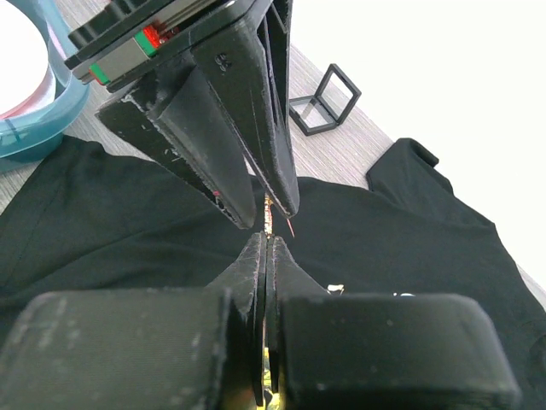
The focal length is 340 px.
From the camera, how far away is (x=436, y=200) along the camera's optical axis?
1.758ft

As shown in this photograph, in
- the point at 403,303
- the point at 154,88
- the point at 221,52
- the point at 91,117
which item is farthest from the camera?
the point at 91,117

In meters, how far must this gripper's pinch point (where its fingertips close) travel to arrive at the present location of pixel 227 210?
0.026

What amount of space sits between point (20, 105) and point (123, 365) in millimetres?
344

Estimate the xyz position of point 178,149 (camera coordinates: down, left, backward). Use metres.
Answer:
(-0.022, 0.039, -0.135)

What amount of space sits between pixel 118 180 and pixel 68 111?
0.276 ft

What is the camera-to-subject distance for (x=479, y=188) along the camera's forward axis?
561 millimetres

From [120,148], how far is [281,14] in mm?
278

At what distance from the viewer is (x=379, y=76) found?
594mm

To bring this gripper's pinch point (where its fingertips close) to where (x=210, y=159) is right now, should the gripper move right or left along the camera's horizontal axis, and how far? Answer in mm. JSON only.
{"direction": "left", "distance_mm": 25}

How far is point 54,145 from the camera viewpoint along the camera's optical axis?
1.069 ft

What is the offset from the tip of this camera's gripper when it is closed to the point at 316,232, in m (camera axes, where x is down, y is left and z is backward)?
(0.016, -0.054, -0.259)

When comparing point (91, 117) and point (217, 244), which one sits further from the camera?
point (91, 117)

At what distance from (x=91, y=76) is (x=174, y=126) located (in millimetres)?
33

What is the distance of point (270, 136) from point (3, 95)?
0.960ft

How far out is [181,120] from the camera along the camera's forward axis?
0.442 ft

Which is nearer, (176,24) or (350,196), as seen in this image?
(176,24)

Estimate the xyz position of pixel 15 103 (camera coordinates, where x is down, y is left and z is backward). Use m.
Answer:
(-0.087, 0.223, -0.285)

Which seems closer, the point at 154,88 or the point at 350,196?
the point at 154,88

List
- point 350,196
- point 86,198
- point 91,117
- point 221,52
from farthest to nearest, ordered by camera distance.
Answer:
point 350,196
point 91,117
point 86,198
point 221,52

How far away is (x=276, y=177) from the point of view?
5.49 inches

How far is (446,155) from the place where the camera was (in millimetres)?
575

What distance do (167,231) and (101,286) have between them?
0.075 m

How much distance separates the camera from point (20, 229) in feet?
0.928

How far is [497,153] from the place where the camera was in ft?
1.707

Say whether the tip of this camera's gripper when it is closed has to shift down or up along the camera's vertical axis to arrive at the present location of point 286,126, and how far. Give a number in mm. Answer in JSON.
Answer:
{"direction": "up", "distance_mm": 54}

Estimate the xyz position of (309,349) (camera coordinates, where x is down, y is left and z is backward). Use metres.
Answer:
(0.014, -0.003, -0.031)
